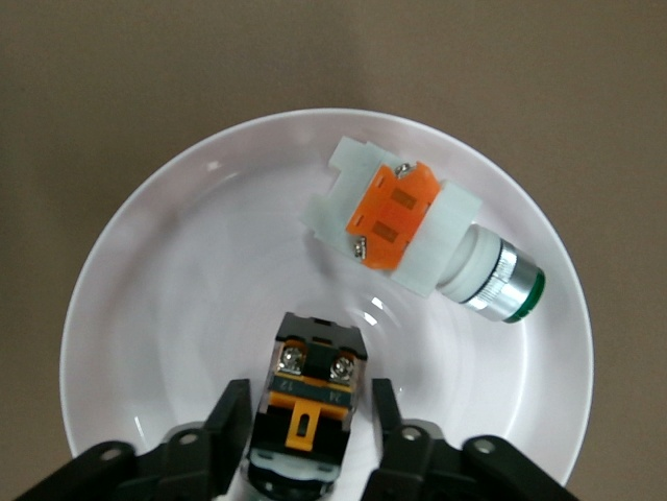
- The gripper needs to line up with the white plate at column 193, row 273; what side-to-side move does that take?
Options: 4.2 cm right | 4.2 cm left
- 4.2 cm left
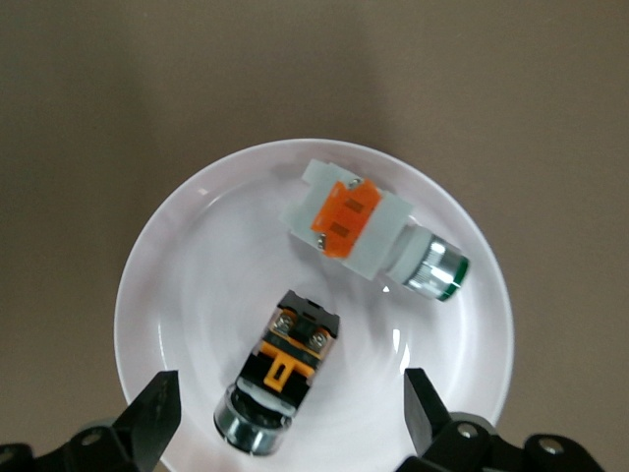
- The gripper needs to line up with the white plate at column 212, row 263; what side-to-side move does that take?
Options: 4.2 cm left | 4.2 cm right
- 4.2 cm left
